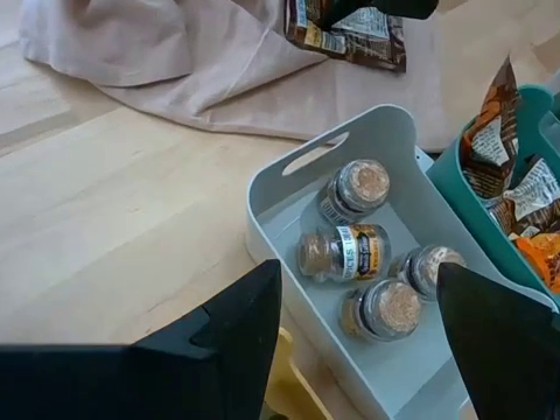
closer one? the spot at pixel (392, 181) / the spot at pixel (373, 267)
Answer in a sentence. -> In the depth comparison of the spot at pixel (392, 181) and the spot at pixel (373, 267), the closer one is the spot at pixel (373, 267).
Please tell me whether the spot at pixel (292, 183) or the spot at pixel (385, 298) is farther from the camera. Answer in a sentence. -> Of the pair the spot at pixel (292, 183) and the spot at pixel (385, 298), the one farther out is the spot at pixel (292, 183).
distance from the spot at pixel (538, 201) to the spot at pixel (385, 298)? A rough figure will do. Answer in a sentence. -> The distance separating the spot at pixel (538, 201) and the spot at pixel (385, 298) is roughly 20 centimeters.
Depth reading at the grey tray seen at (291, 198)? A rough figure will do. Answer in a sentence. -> In this image, the depth of the grey tray seen at (291, 198) is roughly 30 centimeters.
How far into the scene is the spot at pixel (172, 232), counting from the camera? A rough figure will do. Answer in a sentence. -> Looking through the camera, the spot at pixel (172, 232) is about 28 centimeters away.
